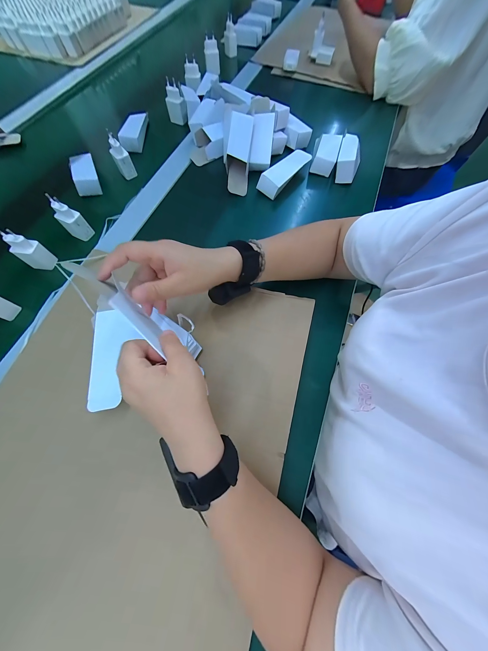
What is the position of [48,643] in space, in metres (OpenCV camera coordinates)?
(-0.200, 0.324, 0.227)

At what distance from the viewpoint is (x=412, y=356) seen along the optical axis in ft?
0.593

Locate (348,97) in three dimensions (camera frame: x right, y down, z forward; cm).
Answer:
(29.8, -64.8, 63.4)

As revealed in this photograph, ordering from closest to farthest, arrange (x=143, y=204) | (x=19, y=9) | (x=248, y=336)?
(x=248, y=336) → (x=143, y=204) → (x=19, y=9)

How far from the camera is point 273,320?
34.7cm

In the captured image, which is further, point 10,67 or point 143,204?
point 10,67

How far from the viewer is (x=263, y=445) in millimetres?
280

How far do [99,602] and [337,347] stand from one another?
439mm

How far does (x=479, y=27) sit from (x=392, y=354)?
2.628ft

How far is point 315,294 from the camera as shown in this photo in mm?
345

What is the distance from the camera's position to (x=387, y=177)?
804 mm

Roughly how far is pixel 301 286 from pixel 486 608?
1.025 feet

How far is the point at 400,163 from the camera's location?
0.733 metres

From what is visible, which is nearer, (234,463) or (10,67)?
(234,463)

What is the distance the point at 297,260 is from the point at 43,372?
1.816ft

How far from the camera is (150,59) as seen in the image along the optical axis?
0.867m

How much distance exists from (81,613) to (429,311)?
488mm

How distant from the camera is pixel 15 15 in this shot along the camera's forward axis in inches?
25.63

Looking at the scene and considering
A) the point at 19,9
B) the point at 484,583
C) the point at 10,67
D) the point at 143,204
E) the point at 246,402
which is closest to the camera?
the point at 484,583

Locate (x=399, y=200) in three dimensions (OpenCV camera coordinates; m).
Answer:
(0.589, -0.473, 0.845)

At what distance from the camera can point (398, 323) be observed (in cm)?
20.3

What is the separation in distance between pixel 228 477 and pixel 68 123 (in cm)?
126.7

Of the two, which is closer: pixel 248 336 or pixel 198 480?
pixel 198 480
